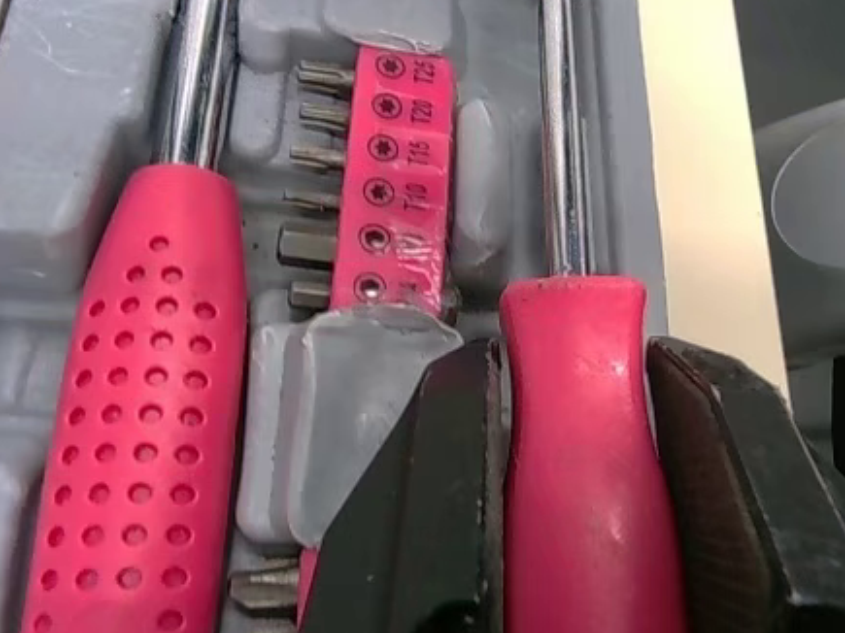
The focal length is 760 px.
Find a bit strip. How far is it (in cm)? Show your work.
Pixel: (395, 173)
Opposite edges: (342, 175), (451, 185)
Span in the image = √((451 − 342)² + (185 − 175)²) = 109 px
Actual span ≈ 1.6 cm
Distance from the camera = focal length × actual span ÷ span in the image = 760 × 1.6 ÷ 109 = 11.2 cm
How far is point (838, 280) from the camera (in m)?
0.255
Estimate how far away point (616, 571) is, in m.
0.073
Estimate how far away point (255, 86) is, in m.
0.119
